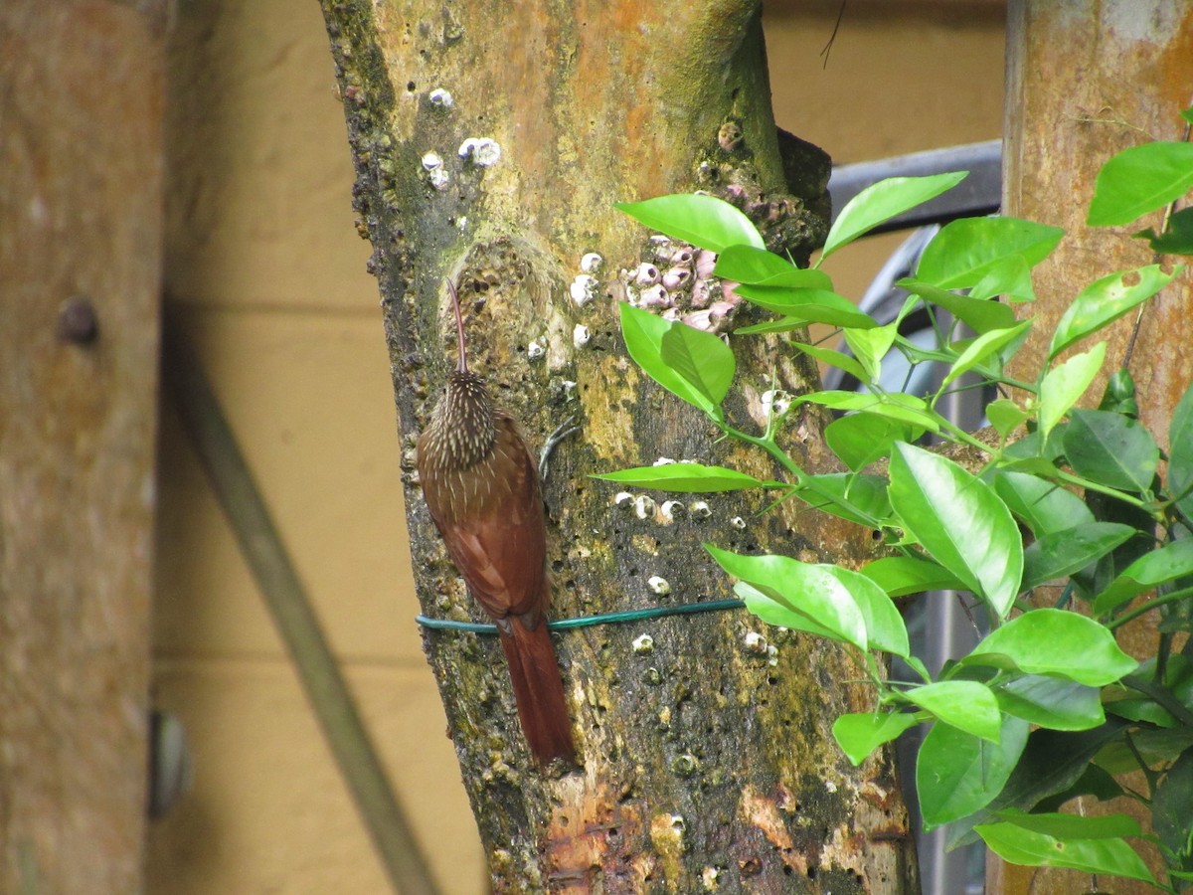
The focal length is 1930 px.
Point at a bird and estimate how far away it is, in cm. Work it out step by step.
Location: (499, 541)
Edges: (448, 279), (556, 759)
Size in pixels = sqrt((556 - 448)^2 + (759 - 279)^2) = 492 px
Real size: about 23.1 cm
Depth = focal length * real size / size in pixels = 1930 * 23.1 / 492 = 90.6 cm
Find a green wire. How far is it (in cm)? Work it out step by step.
Location: (591, 620)
Edges: (414, 620), (744, 605)
Size in pixels = sqrt((744 - 414)^2 + (620 - 605)^2) = 330 px
Real size: about 15.3 cm
Depth = focal length * real size / size in pixels = 1930 * 15.3 / 330 = 89.5 cm
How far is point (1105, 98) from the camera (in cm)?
90.9
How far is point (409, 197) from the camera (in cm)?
96.0
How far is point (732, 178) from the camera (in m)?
0.94
